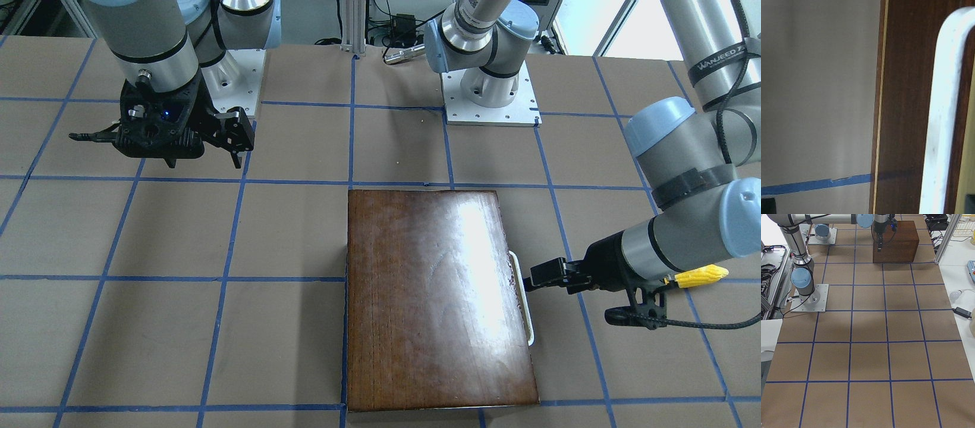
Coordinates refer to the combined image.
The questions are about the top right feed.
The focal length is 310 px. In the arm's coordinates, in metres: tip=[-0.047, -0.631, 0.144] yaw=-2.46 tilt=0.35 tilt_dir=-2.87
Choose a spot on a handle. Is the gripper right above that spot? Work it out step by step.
Handle: at (942, 131)
Going straight down, the gripper lands at: (807, 115)
Gap right in the picture ≈ 0.037 m
Gap up in the picture ≈ 0.037 m, after correcting for the viewing angle (in raw pixels, the point is below the landing spot)
Picture right, in the arm's axes = (cos(yaw), sin(yaw)) = (cos(-2.46), sin(-2.46)) = (-0.777, -0.630)
Picture up, in the arm's axes = (-sin(yaw), cos(yaw)) = (0.630, -0.777)
Move = gap right * picture right + gap up * picture up = 0.037 * (-0.777, -0.630) + 0.037 * (0.630, -0.777) = (-0.005, -0.052) m
Goal = tip + move = (-0.047, -0.631) + (-0.005, -0.052) = (-0.052, -0.683) m
Length of the move = sqrt((-0.005)^2 + (-0.052)^2) = 0.052 m
Lined up (within 0.02 m)? 0.052 >= 0.02, so no
